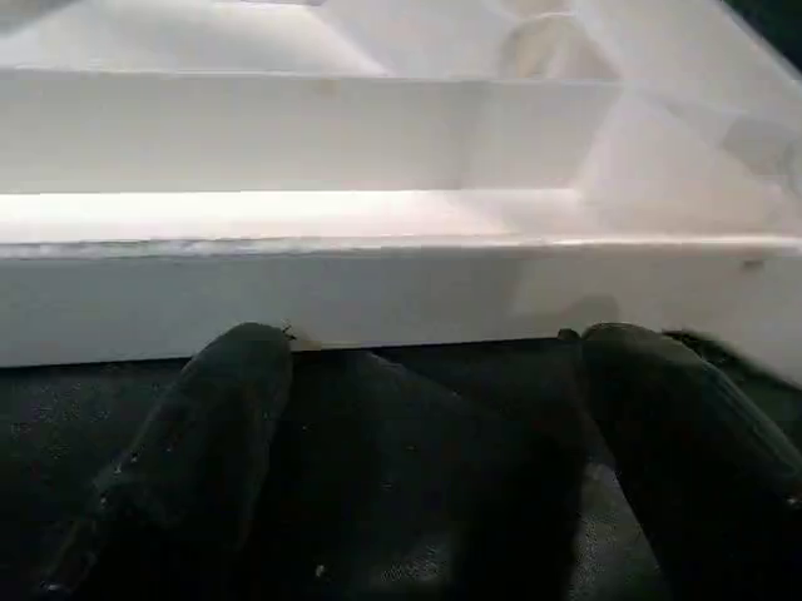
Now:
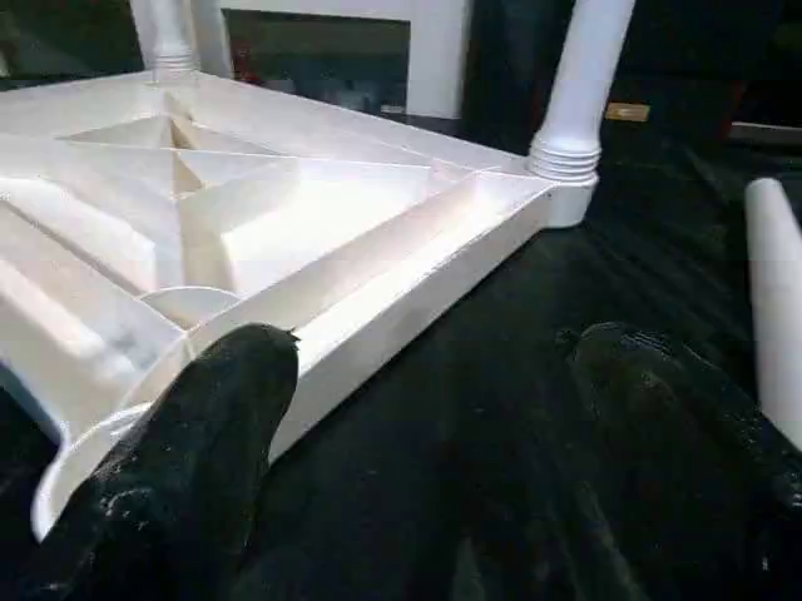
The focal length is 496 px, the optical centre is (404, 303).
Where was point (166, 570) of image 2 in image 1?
on the gripper
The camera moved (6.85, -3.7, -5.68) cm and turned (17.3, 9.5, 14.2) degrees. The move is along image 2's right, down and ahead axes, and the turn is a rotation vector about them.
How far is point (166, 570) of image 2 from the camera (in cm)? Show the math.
In image 1: it moves with the camera, so can't triangulate
Depth by eye ≈ 5.8 cm
